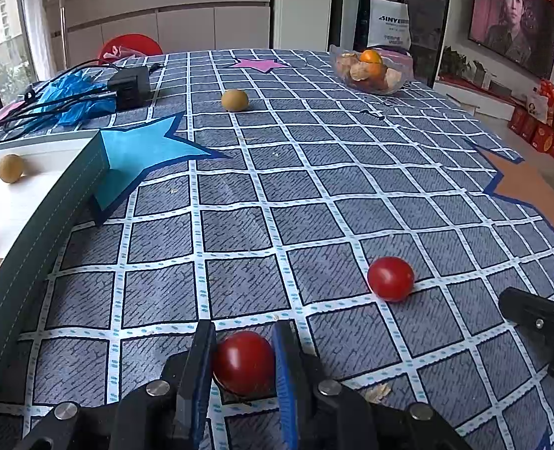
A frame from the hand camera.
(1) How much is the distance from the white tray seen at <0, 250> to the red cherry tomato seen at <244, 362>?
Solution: 6.8 inches
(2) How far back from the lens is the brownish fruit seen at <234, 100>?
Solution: 11.4 inches
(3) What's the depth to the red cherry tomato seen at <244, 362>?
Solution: 3.8 inches
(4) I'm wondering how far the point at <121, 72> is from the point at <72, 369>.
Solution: 13.2 inches
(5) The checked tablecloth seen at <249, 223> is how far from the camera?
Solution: 6.9 inches
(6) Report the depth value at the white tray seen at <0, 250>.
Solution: 5.4 inches
